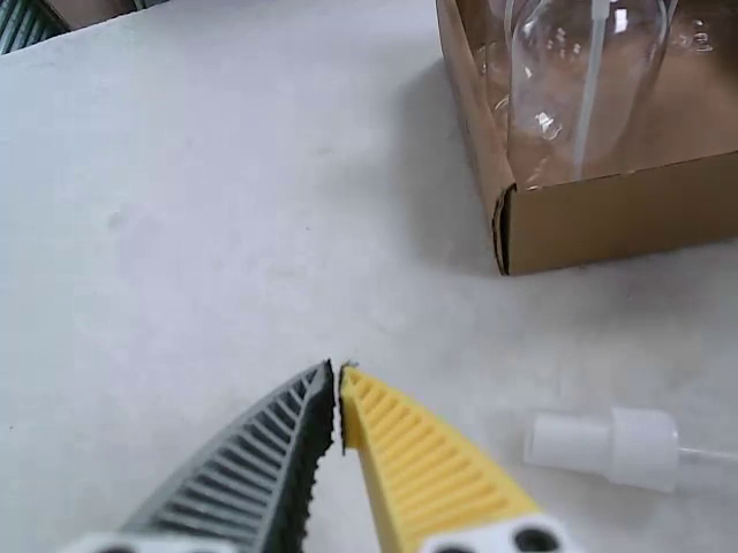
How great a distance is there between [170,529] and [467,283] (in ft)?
0.65

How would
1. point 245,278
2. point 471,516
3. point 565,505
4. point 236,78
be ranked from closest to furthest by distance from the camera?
point 471,516
point 565,505
point 245,278
point 236,78

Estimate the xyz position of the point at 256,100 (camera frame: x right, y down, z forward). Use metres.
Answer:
(-0.080, -0.126, 0.370)

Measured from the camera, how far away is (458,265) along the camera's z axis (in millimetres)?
265

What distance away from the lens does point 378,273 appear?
0.27 meters

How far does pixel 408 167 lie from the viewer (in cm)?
30.6

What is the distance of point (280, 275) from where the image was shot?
0.28 metres

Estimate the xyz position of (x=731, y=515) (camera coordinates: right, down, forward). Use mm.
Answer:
(130, 85, 186)

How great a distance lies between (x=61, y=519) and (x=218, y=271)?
13.9 centimetres

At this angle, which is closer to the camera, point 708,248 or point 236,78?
point 708,248

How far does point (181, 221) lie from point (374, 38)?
0.618ft

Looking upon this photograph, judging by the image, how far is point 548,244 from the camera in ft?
0.76

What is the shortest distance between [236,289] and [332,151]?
108 millimetres

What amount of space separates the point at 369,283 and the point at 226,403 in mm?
92

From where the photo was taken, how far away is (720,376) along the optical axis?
21.1 centimetres

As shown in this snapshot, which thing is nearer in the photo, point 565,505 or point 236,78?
point 565,505

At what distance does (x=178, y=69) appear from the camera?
16.22 inches

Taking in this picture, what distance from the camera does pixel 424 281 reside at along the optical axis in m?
0.26

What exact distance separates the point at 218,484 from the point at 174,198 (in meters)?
0.28

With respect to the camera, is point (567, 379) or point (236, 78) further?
point (236, 78)

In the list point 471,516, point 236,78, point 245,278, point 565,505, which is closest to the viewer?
point 471,516

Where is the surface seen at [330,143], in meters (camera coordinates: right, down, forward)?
(-0.025, -0.086, 0.331)

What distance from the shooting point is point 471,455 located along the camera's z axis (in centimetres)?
10.0
